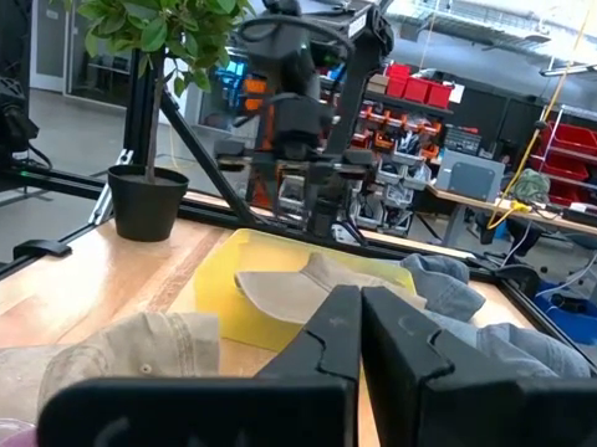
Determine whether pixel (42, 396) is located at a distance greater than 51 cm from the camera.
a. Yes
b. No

b. No

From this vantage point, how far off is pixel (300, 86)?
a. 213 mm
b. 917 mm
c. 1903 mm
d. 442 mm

d. 442 mm

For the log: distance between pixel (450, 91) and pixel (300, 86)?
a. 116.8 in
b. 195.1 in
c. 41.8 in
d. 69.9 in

d. 69.9 in

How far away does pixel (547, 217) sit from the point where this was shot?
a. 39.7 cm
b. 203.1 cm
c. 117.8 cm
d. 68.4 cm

b. 203.1 cm

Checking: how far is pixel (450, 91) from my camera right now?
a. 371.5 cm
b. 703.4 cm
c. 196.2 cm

c. 196.2 cm

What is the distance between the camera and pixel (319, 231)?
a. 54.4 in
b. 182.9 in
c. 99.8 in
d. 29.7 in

d. 29.7 in

